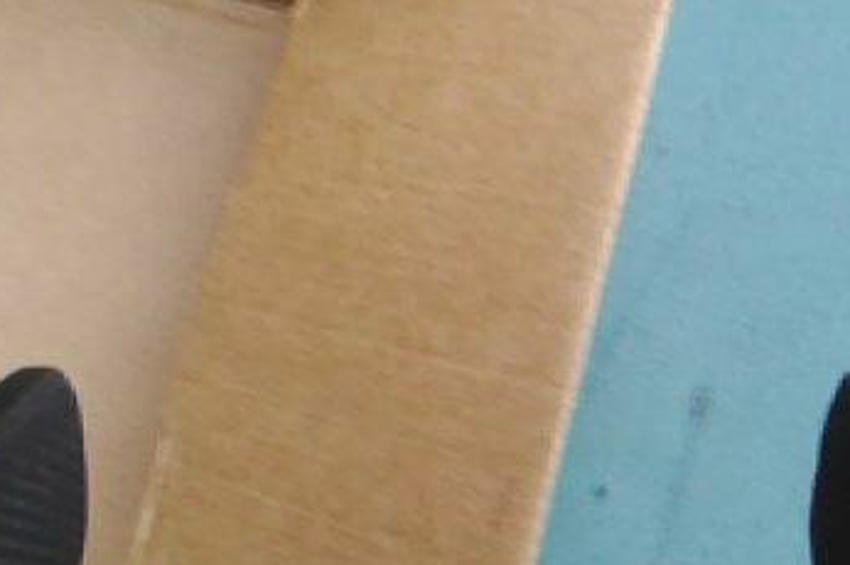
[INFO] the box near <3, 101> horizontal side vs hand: Left.
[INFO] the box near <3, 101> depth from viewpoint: 35 centimeters.
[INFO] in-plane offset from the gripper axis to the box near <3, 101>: Left 13 centimeters, down 4 centimeters.
